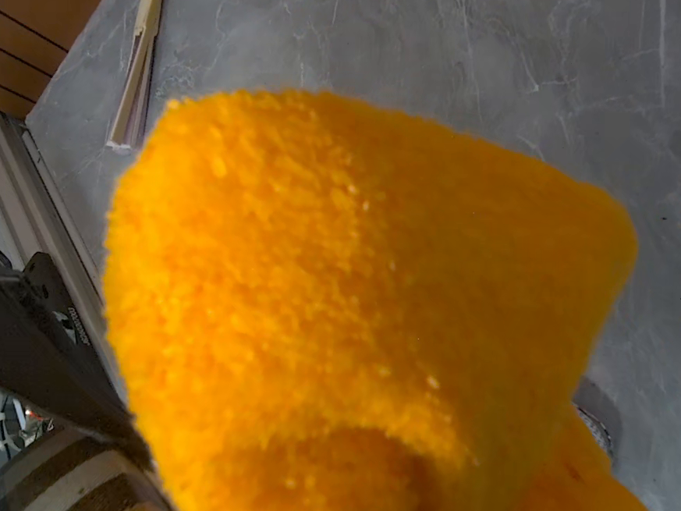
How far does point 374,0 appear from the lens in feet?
1.316

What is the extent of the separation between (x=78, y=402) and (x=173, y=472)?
0.331ft

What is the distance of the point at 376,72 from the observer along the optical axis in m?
0.387

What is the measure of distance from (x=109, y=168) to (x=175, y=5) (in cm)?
15.6

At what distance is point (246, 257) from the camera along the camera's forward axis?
6.7cm

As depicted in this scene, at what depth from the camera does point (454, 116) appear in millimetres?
349

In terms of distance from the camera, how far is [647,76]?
0.294m

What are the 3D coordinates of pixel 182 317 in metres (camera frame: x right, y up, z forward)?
(-0.020, -0.008, 0.067)

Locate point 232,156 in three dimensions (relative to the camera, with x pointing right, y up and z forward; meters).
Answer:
(-0.013, 0.011, 0.068)

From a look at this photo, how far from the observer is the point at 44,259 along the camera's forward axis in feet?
1.759

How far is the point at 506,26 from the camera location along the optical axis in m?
0.343

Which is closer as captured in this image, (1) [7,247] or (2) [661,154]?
(2) [661,154]

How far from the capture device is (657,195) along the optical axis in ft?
0.913

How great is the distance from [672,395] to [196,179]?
275 millimetres

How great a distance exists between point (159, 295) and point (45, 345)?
10.3 cm

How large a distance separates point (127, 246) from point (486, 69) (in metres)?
0.319

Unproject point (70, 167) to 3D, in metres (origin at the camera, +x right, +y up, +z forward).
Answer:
(-0.274, 0.082, 0.556)

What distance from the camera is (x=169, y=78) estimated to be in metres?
0.503

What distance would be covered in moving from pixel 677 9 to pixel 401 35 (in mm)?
171
